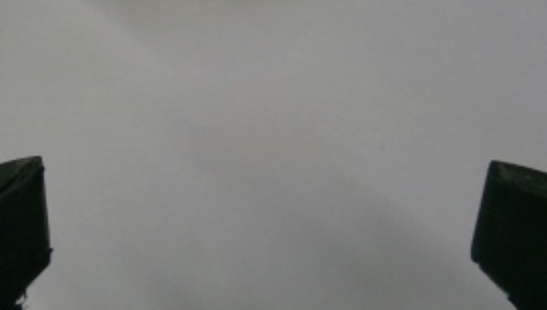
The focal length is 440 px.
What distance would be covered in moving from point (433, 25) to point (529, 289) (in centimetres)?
21.7

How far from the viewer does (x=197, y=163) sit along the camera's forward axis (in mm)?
196

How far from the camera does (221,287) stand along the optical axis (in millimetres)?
164

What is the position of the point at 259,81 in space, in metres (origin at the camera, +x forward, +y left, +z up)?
(0.231, 0.008, 0.039)

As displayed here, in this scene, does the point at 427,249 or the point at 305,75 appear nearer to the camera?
the point at 427,249

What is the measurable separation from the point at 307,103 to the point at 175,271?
0.107 meters

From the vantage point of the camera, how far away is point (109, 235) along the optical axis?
172mm

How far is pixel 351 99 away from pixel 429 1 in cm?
10.7

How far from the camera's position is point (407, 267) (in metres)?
0.176

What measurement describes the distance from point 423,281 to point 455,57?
137 millimetres

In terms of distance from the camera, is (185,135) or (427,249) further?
(185,135)

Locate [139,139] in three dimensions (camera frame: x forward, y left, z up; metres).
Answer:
(0.202, 0.064, 0.008)

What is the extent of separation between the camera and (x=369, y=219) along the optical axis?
0.187 m

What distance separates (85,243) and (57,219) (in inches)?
0.70

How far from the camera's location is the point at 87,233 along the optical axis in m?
0.171

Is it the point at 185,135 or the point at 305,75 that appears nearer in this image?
the point at 185,135

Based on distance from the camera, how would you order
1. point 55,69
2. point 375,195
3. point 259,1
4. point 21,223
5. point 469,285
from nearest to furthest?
point 21,223 → point 469,285 → point 375,195 → point 55,69 → point 259,1

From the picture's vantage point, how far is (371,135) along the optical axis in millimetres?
214

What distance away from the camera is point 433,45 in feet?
0.850

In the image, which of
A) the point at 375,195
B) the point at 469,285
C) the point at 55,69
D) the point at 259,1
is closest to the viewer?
the point at 469,285

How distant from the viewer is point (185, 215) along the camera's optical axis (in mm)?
180

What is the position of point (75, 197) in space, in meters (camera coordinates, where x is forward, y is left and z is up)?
(0.180, 0.086, -0.018)

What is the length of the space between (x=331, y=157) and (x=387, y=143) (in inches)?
1.12
